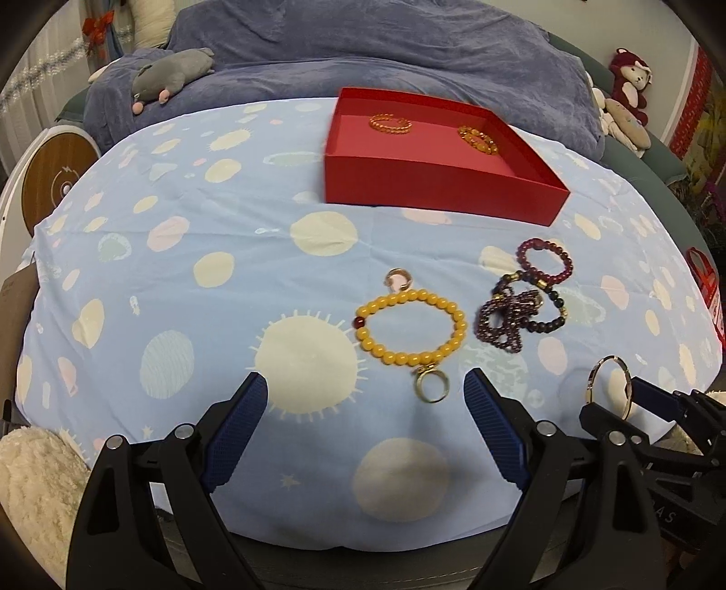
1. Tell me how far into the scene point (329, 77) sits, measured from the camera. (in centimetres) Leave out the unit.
71.1
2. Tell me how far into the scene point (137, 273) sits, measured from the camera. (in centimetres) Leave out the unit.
18.1
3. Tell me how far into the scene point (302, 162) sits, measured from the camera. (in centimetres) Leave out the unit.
27.6
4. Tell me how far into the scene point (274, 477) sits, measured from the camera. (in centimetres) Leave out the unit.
11.7
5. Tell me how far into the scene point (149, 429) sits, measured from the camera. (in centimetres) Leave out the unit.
11.9
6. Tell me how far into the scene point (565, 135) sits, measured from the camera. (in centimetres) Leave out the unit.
78.5
